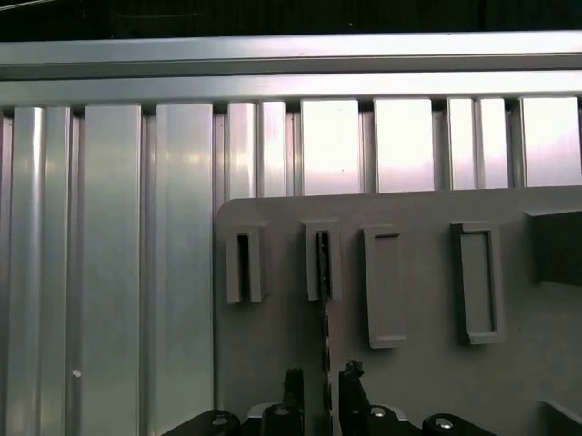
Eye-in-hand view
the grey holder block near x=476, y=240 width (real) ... 0.8 in
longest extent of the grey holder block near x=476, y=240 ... 2.3 in
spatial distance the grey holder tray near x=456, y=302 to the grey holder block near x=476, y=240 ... 1.3 in
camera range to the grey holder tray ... 7.2 in
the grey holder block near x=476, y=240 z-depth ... 6.9 in
